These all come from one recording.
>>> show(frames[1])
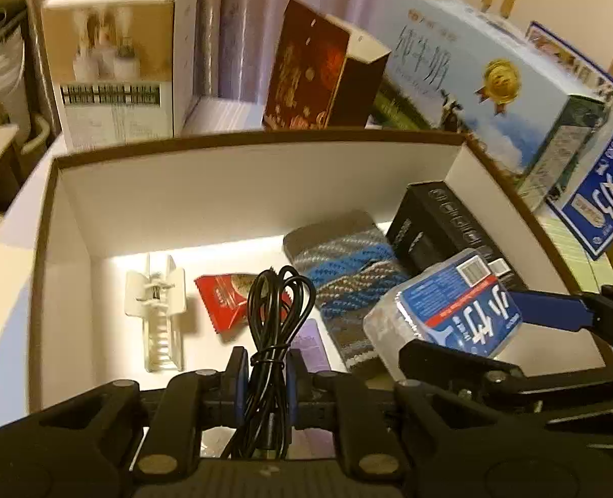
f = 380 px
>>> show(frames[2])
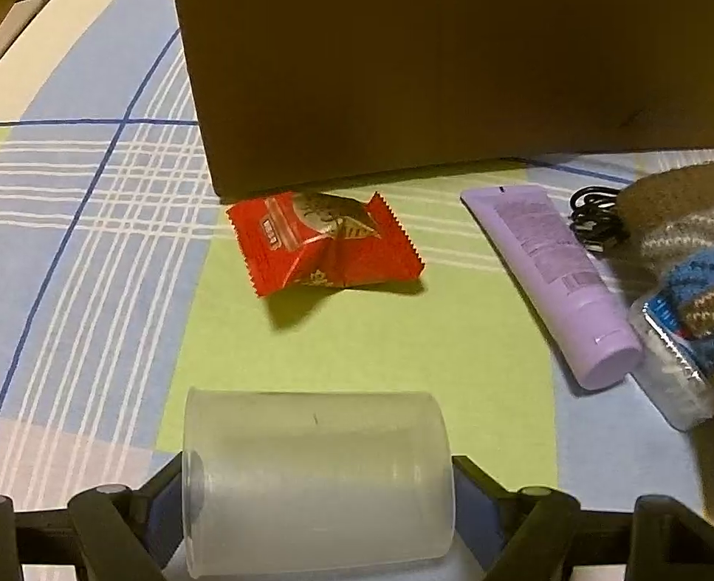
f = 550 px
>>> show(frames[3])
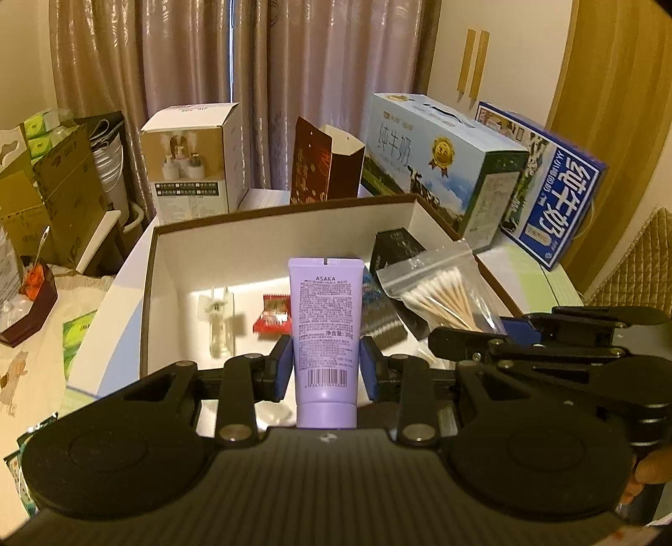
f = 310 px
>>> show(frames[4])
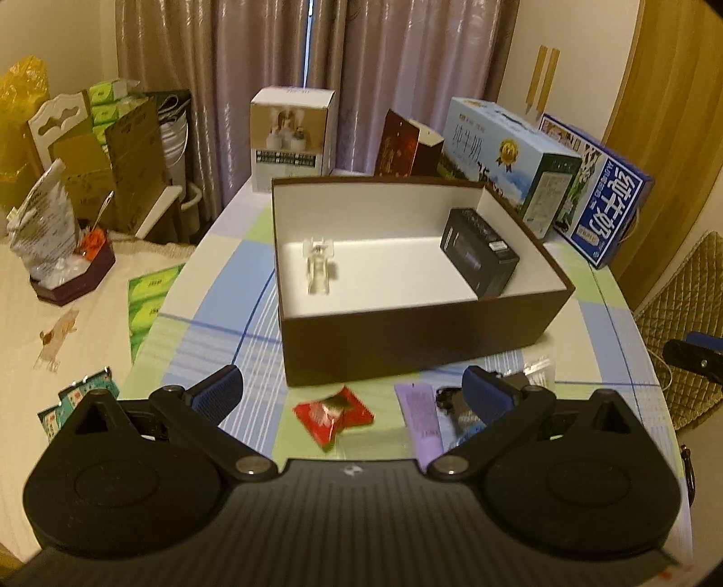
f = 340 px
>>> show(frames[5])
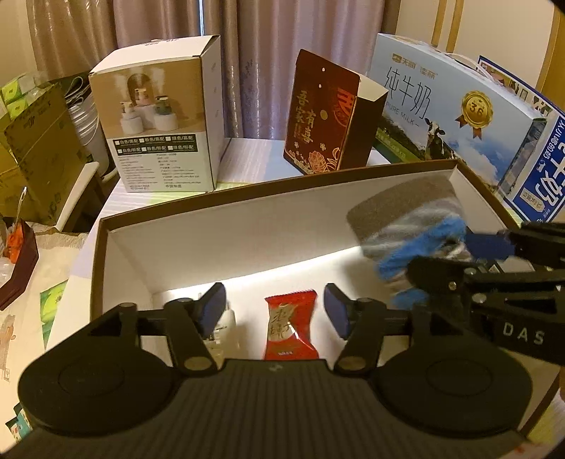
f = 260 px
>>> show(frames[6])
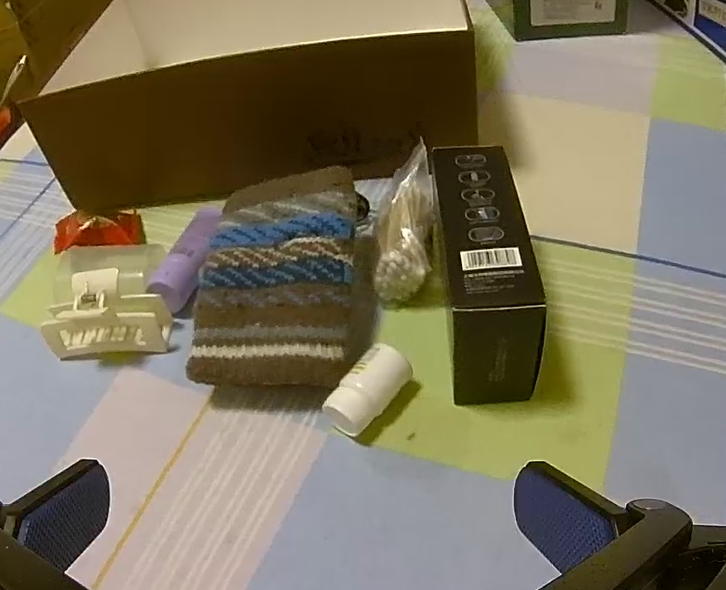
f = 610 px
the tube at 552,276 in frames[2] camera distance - 0.207 m
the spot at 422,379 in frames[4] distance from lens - 0.375 m
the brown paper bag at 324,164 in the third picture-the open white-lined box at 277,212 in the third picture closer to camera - the open white-lined box
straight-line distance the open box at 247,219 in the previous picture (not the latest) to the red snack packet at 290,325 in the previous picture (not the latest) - 0.102 m
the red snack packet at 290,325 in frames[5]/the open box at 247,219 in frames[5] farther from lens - the red snack packet
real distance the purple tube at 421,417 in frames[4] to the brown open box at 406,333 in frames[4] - 0.092 m
